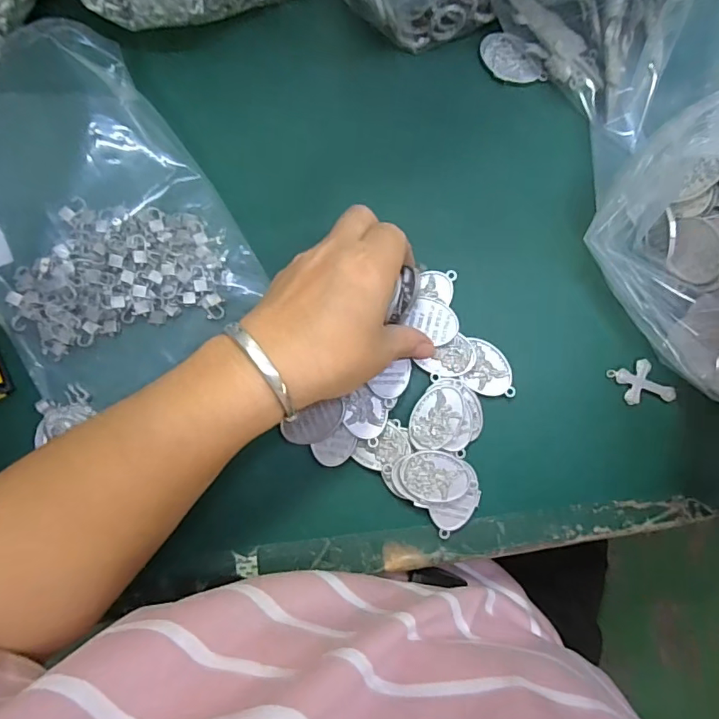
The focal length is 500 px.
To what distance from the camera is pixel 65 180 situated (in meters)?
0.32

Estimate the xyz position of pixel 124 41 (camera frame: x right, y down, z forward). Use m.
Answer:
(-0.143, -0.194, 0.328)

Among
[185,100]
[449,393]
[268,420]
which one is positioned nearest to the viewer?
[268,420]

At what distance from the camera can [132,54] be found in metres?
0.33

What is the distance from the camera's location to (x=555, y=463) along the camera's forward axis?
0.31m

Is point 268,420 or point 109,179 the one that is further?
point 109,179

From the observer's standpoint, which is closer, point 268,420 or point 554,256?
point 268,420

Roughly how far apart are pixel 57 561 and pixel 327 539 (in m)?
0.14

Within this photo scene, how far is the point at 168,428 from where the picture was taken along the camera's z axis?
21.8 cm

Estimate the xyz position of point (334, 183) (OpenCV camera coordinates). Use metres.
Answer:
(-0.015, -0.112, 0.331)

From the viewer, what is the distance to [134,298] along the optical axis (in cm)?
30.7

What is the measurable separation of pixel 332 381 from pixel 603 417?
0.613 feet

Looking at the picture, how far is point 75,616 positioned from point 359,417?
0.16 metres

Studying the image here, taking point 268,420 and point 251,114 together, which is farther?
point 251,114

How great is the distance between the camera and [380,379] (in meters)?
0.30

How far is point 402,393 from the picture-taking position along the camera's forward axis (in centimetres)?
31.2

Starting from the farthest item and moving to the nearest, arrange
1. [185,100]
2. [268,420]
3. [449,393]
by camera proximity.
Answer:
[185,100] > [449,393] > [268,420]

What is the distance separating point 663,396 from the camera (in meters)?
0.31

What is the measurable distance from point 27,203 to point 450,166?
0.26 meters

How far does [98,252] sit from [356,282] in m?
0.17

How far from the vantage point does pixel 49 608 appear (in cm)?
20.4

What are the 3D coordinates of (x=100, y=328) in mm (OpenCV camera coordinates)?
(-152, -18, 310)

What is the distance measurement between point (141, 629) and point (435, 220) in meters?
0.27
